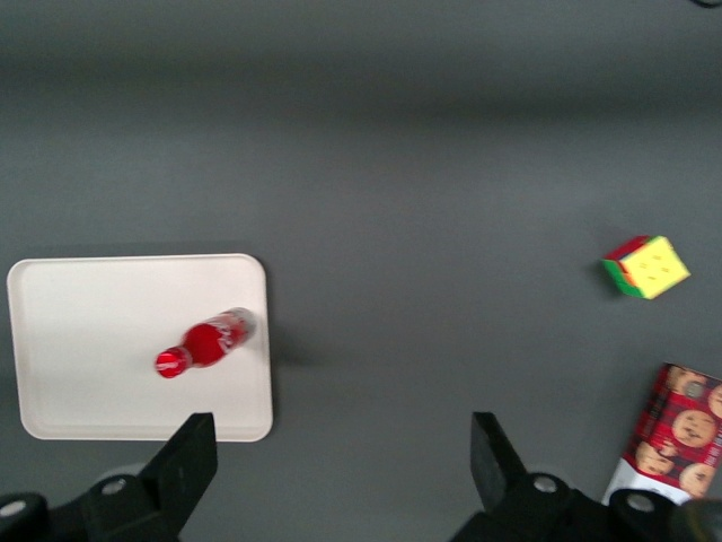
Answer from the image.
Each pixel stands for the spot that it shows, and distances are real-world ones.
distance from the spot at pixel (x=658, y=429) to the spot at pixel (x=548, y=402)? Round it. Looks like 13 centimeters.
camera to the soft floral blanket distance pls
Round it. This image doesn't seem to have a soft floral blanket in it.
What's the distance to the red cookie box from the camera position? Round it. Looks like 54 centimeters.
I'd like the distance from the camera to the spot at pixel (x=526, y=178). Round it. It's 57 centimeters away.
